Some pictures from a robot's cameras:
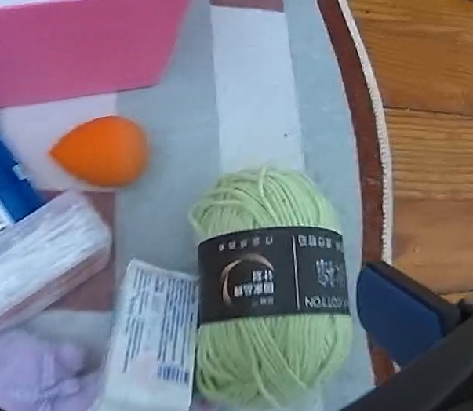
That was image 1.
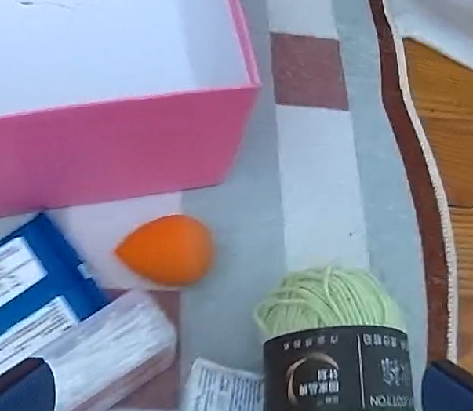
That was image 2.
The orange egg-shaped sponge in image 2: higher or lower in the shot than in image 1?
lower
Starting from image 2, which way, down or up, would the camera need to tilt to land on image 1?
down
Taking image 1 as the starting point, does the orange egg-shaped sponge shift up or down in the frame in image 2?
down
